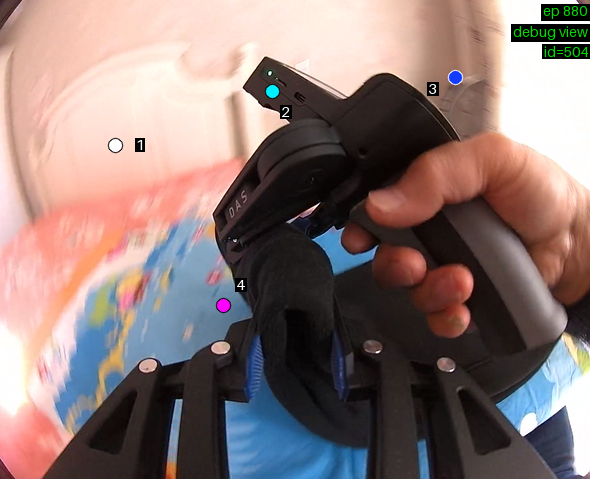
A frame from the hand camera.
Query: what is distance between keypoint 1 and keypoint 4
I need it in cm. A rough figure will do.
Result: 101 cm.
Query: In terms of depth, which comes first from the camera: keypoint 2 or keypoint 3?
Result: Keypoint 2.
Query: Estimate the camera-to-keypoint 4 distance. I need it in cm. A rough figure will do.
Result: 38 cm.
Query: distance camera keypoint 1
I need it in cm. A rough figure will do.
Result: 85 cm.
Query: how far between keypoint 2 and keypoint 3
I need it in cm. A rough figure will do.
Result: 117 cm.
